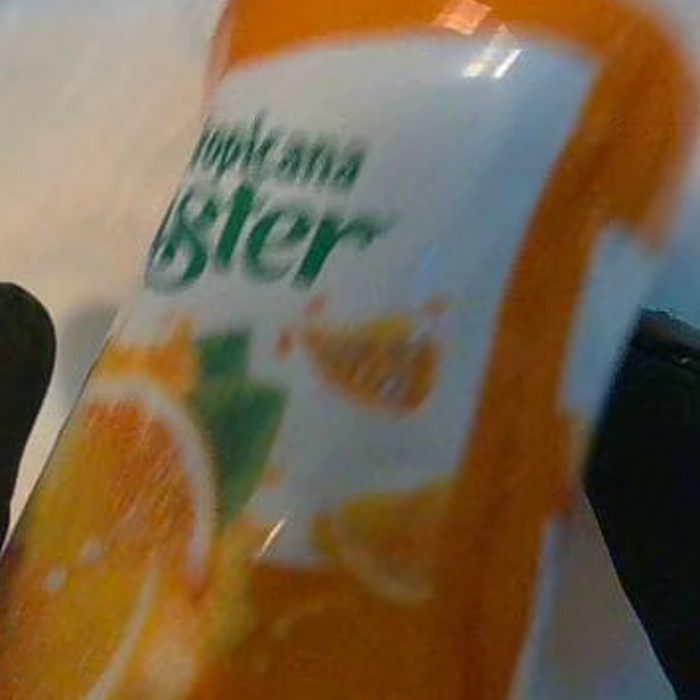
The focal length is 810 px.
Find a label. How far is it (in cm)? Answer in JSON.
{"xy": [387, 292], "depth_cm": 7.0}
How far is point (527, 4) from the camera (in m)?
0.074
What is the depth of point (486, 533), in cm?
7.0
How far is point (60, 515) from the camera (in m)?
0.077
